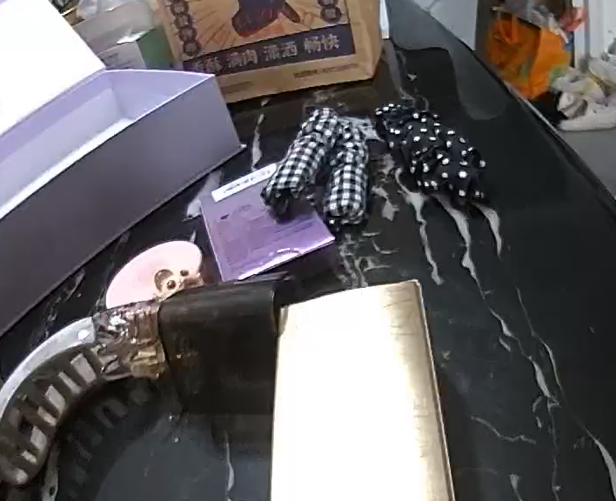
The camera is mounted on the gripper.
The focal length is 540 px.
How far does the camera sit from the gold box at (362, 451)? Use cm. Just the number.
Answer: 11.7
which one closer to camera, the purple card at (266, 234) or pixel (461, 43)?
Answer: purple card at (266, 234)
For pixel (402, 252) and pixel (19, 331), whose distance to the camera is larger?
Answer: pixel (19, 331)
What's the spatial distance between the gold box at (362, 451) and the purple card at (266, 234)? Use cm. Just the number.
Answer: 14.2
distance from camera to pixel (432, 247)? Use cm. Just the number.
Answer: 23.2
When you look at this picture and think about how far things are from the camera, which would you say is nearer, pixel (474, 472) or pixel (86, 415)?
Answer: pixel (474, 472)
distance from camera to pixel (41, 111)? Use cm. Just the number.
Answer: 45.7
